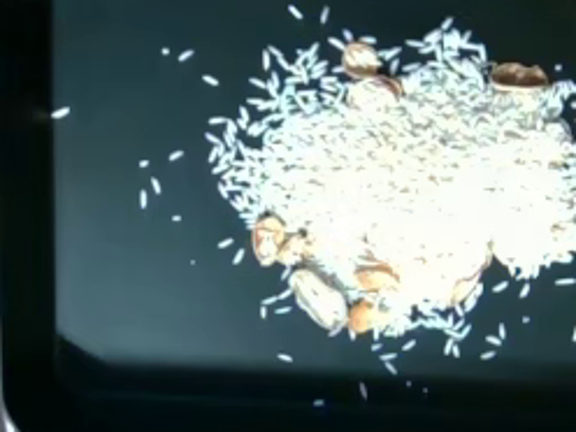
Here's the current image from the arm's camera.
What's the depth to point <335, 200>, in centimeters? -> 29.0 centimeters
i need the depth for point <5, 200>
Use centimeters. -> 26.3 centimeters
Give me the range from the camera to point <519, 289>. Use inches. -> 11.7 inches
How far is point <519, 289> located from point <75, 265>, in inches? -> 6.8 inches
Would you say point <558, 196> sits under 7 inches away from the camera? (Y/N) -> N
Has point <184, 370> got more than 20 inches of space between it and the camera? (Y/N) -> N
